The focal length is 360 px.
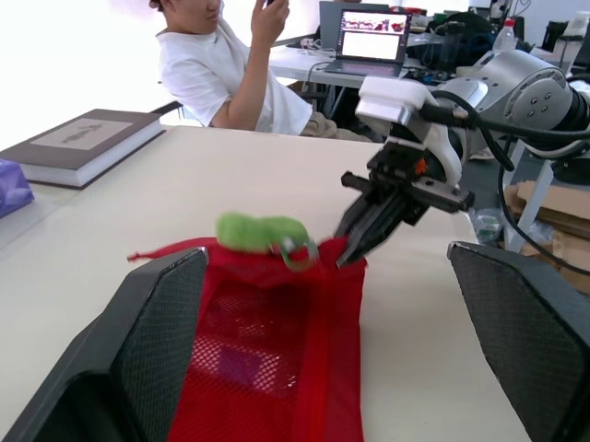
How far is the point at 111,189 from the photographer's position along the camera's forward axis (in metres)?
0.546

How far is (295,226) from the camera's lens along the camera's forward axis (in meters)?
0.293

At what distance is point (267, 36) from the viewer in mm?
904

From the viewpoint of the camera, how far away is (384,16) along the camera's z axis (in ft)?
4.479

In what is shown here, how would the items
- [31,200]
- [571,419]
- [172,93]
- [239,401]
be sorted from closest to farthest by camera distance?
[571,419] < [239,401] < [31,200] < [172,93]

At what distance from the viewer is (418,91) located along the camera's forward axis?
244 mm

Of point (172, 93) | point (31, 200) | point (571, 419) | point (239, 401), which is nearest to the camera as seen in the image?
point (571, 419)

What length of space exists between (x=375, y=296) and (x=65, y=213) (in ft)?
1.406

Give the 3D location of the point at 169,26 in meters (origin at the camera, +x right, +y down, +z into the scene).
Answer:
(-0.368, -0.569, 1.013)

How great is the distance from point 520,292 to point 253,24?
993mm

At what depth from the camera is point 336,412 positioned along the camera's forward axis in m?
0.265

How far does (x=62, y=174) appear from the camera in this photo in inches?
21.43

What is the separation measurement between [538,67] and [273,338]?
31.8 centimetres

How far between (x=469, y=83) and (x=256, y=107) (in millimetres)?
738

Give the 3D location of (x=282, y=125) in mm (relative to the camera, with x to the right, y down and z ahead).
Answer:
(-45, -303, 1104)

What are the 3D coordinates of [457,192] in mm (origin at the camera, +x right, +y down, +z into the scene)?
(123, -24, 274)

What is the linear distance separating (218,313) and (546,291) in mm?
297

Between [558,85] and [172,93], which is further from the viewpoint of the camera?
[172,93]

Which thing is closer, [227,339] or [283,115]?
[227,339]

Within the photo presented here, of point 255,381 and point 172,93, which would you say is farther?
point 172,93

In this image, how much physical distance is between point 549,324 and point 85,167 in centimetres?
62.5

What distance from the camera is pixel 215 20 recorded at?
1.028m

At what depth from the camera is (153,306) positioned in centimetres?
6.8
